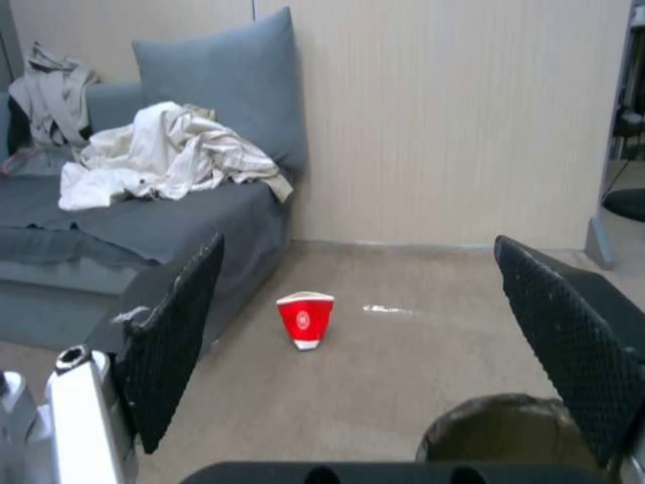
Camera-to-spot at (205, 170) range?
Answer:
The distance from the camera to the spot at (205, 170) comes out to 107.3 cm.
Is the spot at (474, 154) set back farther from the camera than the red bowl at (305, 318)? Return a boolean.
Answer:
true
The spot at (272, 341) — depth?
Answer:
From the lens, the spot at (272, 341) is about 91.4 cm away.
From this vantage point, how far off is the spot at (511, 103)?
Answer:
The range from the camera to the spot at (511, 103) is 118.8 cm.
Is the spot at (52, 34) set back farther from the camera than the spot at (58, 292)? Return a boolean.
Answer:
true
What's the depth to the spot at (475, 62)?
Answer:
The spot at (475, 62) lies at roughly 117.6 cm from the camera.
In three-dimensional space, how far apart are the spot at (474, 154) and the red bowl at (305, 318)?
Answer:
Measured in 3D, the distance from the spot at (474, 154) to the red bowl at (305, 318) is 83.9 cm.
